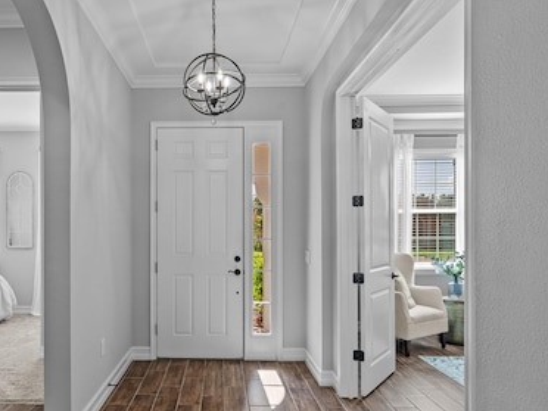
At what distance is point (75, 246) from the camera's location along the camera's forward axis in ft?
9.06

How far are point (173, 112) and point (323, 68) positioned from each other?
58.6 inches

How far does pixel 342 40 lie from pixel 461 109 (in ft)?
9.23

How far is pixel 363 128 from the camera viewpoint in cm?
381

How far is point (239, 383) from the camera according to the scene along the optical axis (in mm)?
3855

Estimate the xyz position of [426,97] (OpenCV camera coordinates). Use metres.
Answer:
(1.61, -1.15, 5.57)

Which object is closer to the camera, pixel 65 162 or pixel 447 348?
pixel 65 162

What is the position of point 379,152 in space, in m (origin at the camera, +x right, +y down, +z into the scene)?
(0.82, -0.42, 4.07)

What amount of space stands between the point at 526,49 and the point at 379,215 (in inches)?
103

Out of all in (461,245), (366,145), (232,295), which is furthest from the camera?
(461,245)

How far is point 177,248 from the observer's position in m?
4.53

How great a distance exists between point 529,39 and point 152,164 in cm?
361

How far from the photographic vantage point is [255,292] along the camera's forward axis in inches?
182

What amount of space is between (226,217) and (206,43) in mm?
1562

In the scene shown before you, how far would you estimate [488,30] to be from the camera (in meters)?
1.62

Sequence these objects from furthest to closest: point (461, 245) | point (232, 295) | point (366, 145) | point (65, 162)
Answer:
1. point (461, 245)
2. point (232, 295)
3. point (366, 145)
4. point (65, 162)

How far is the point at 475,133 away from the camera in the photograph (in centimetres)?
170

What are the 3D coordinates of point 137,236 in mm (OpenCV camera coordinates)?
(-1302, 295, 4493)

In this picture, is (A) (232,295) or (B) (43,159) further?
(A) (232,295)

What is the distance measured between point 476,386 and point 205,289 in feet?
10.4

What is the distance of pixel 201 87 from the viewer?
2949 millimetres

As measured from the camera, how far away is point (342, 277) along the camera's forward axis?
3.74m

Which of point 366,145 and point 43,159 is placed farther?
point 366,145
